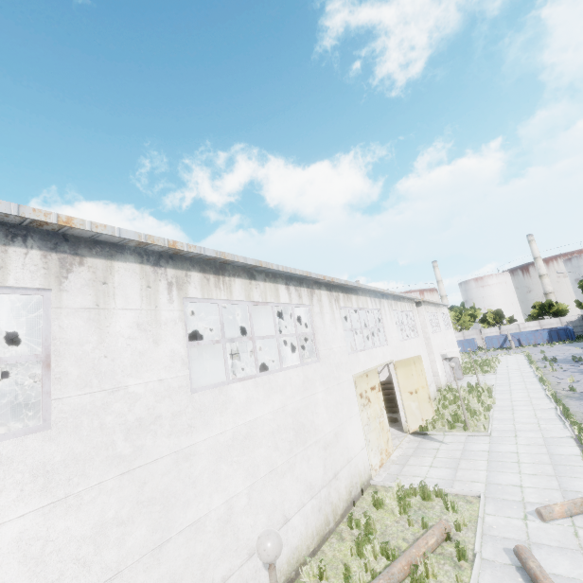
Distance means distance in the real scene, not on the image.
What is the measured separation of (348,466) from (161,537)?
7.27m

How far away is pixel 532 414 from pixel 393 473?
10.3 meters

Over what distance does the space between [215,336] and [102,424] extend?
23.6m

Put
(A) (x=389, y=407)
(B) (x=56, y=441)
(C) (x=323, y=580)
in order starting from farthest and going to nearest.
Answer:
1. (A) (x=389, y=407)
2. (C) (x=323, y=580)
3. (B) (x=56, y=441)

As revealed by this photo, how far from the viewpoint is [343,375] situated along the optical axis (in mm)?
12072

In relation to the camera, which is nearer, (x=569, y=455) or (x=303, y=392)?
(x=303, y=392)

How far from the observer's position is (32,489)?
13.3 ft

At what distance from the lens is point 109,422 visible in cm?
497

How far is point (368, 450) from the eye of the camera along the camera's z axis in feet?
40.1

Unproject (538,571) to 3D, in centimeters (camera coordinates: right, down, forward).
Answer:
(503, 572, 631)

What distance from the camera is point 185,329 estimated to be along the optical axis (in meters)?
6.58

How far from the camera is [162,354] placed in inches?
237

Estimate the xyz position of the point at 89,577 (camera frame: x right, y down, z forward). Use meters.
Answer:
(-2.88, 4.08, 4.32)

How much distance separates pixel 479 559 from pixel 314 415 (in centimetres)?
500

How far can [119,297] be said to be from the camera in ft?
18.3

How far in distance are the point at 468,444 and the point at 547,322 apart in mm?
54907

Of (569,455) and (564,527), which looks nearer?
(564,527)

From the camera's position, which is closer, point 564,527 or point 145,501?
point 145,501

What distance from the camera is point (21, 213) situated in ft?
14.1

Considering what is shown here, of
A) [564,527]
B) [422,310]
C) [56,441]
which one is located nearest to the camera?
[56,441]

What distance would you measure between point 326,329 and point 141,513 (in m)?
8.15

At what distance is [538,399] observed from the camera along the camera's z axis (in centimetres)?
1947

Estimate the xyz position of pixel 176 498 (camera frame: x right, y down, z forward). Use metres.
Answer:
(-2.12, 3.82, 5.59)
